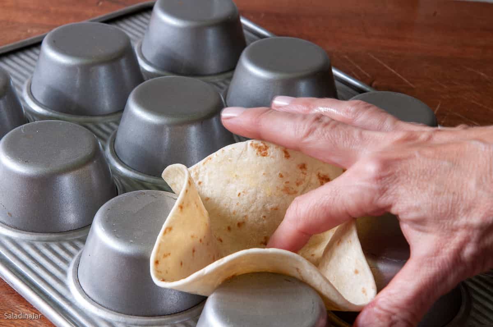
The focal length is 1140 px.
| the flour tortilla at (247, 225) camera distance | 60.0 cm |
